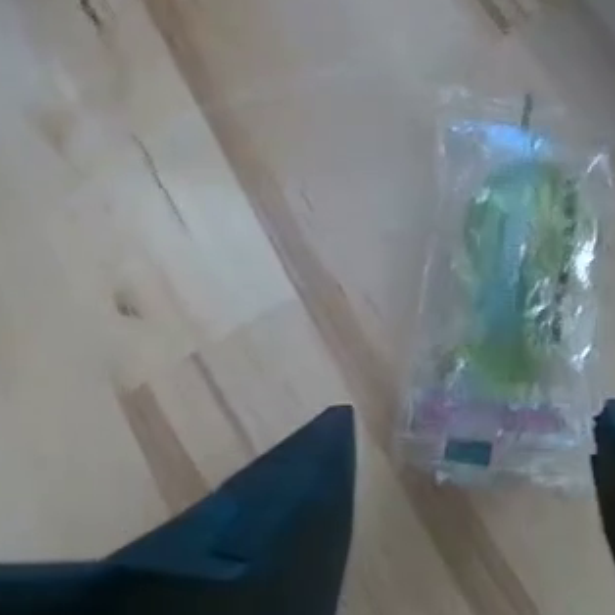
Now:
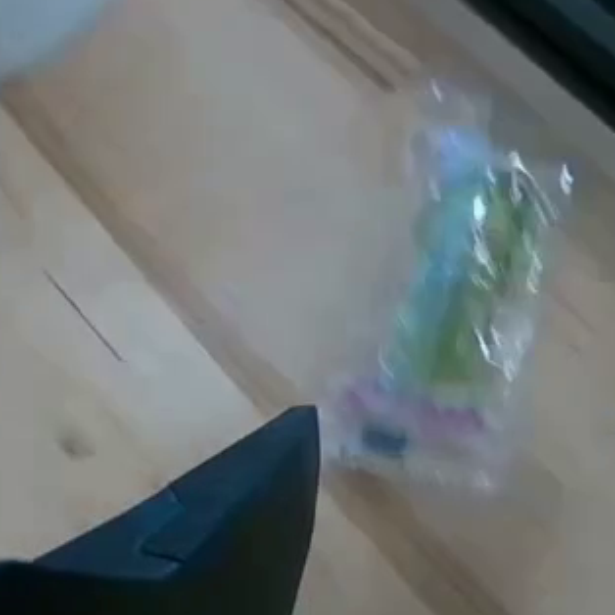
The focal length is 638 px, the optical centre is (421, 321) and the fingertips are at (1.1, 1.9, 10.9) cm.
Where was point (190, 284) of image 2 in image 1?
[273, 181]
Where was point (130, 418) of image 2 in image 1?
[183, 289]
